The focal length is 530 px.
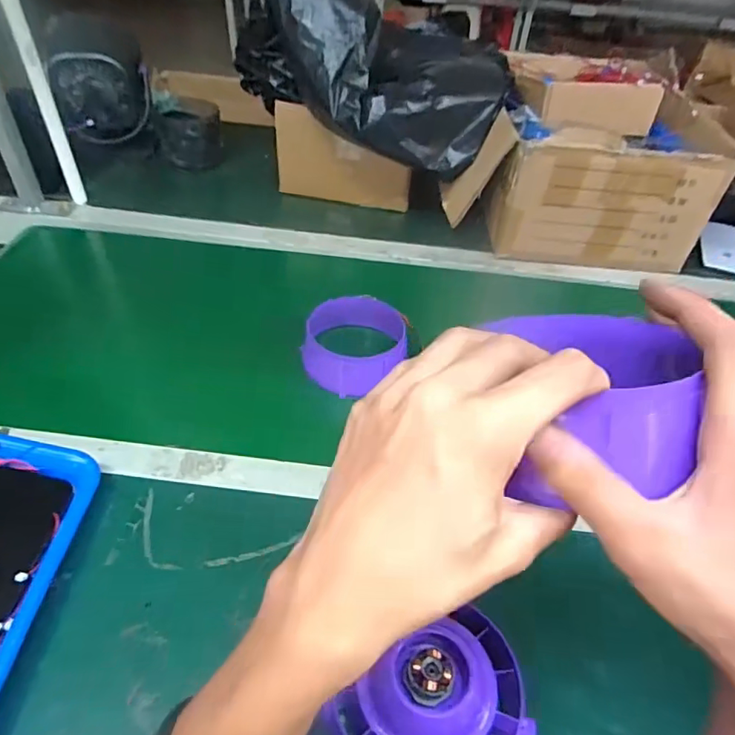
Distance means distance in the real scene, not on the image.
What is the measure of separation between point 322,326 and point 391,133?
0.30 metres

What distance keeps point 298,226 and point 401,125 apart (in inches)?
10.60

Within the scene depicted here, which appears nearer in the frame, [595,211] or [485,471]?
[485,471]

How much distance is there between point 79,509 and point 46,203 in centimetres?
59.4

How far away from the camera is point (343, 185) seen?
91.3 cm

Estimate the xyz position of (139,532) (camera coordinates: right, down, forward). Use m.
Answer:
(-0.200, 0.146, 0.450)

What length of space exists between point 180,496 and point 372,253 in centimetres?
49.3

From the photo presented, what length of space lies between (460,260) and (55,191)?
63.3 centimetres

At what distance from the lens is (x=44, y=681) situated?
35.0 cm

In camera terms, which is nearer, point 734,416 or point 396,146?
point 734,416

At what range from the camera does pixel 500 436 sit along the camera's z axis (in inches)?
6.87

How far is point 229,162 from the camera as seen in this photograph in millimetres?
945

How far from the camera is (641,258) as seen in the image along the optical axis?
804 mm

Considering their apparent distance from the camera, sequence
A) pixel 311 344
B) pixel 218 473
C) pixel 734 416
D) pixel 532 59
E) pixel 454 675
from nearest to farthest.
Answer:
1. pixel 734 416
2. pixel 454 675
3. pixel 218 473
4. pixel 311 344
5. pixel 532 59

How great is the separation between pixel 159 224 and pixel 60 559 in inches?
22.93

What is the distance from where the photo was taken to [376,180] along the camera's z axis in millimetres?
898

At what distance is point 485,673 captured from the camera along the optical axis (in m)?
0.34

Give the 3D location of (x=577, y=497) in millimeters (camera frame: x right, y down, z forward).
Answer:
(79, 50, 194)

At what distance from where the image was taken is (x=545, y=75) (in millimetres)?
961

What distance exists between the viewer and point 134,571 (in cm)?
42.0

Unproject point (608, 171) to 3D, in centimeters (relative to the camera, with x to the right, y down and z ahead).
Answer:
(31.2, -25.0, 71.9)

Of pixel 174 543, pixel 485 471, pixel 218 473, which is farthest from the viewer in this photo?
pixel 218 473
